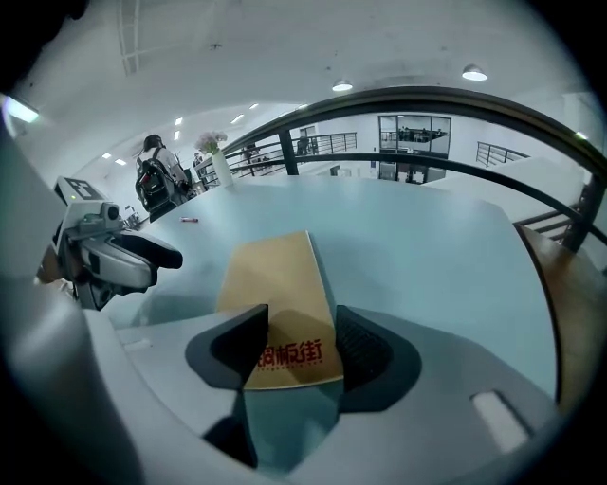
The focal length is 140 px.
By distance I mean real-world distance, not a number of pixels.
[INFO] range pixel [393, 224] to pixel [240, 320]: 8.7 in
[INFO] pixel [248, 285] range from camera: 5.9 in
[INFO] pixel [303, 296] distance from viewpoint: 5.0 in
